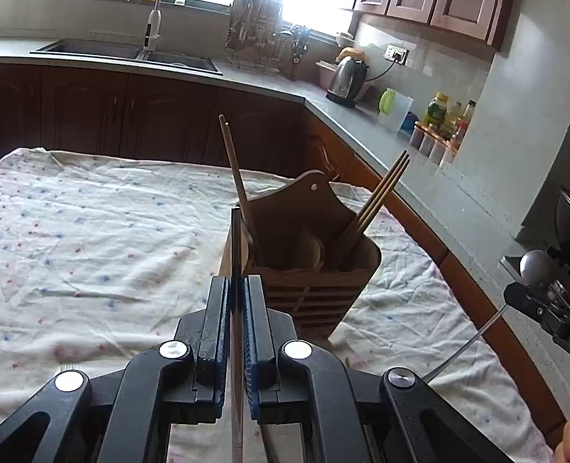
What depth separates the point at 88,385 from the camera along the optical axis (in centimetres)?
5.9

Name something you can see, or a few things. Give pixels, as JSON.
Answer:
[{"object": "knife", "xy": [235, 256]}]

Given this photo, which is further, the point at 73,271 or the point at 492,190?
the point at 492,190

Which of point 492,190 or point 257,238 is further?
point 492,190

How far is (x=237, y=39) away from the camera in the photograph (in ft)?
4.628

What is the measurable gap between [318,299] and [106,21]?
172.5 centimetres

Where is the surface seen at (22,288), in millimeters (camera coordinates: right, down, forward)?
(-286, 72, 289)

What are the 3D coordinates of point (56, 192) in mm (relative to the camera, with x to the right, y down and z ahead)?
(-350, -55, 433)

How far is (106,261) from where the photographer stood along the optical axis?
375mm

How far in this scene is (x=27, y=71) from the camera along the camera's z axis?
2.871 ft

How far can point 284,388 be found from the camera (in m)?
0.072

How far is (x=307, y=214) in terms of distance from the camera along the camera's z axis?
1.148 ft

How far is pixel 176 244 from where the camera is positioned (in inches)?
17.50

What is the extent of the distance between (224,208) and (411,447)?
20.65 inches

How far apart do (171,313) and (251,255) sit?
0.464ft

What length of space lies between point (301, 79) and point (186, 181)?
137.2 centimetres

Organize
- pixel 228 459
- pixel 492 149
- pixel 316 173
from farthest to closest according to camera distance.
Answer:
pixel 492 149
pixel 316 173
pixel 228 459

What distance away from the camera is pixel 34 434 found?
0.044 meters
